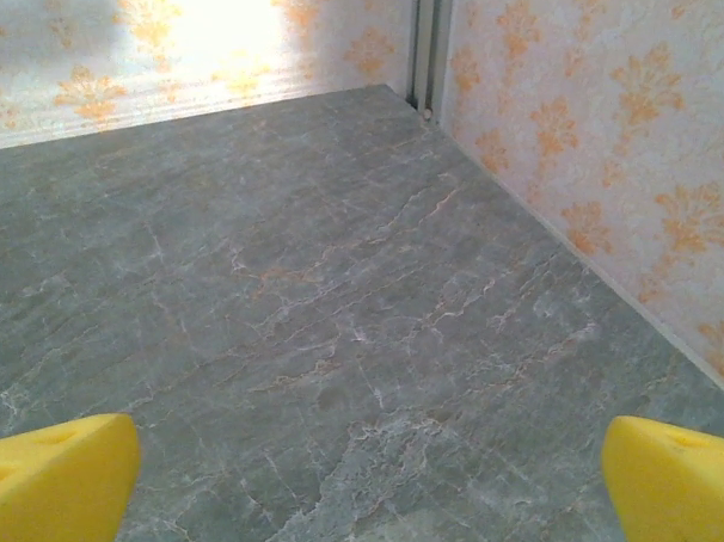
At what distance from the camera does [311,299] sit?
298 millimetres

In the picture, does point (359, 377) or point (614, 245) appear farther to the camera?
point (614, 245)

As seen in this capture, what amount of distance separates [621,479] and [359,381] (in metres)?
0.176

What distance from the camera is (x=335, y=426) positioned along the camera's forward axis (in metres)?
0.236

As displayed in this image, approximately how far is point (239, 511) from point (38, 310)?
0.618 ft

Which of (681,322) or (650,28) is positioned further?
(681,322)

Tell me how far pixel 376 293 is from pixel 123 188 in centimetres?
24.1

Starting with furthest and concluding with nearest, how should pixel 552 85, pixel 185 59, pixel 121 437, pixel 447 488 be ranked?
pixel 185 59, pixel 552 85, pixel 447 488, pixel 121 437

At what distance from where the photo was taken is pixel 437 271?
0.316 m

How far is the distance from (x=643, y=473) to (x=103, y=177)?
43.5 centimetres

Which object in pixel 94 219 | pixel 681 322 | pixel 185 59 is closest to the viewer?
pixel 681 322

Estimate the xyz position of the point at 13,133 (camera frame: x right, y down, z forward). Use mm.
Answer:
(-324, -128, 433)

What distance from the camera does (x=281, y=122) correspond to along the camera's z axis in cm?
47.1

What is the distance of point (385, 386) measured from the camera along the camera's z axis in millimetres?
253

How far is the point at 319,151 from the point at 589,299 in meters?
0.262

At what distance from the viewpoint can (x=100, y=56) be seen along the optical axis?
420 millimetres

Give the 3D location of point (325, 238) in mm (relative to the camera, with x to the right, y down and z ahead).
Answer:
(-26, -24, 342)

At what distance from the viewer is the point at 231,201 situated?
0.374 meters

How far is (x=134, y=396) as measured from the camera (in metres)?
0.249

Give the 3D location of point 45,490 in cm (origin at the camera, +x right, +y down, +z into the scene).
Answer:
(-4.6, 3.2, 6.9)

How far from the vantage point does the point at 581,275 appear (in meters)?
0.312

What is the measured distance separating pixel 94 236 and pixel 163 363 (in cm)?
14.0

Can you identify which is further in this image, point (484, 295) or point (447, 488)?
point (484, 295)
